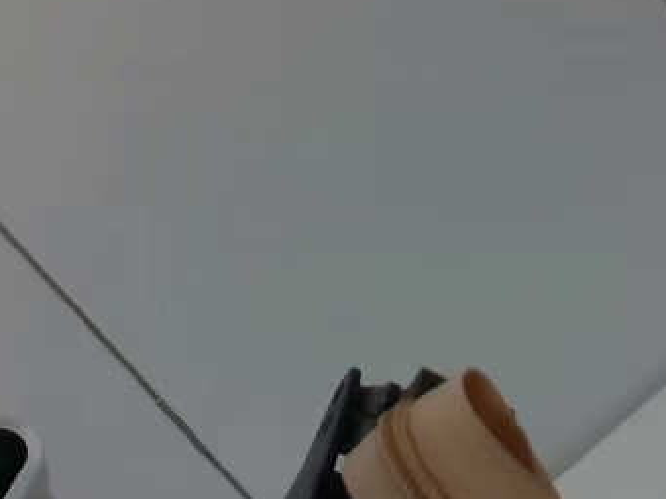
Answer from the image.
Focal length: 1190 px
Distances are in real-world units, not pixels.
- distance pixel x=384, y=323 to pixel x=219, y=59: 19 cm.
- camera-to-pixel x=118, y=417 distance: 74 cm.
- estimated depth of pixel x=384, y=323: 76 cm.
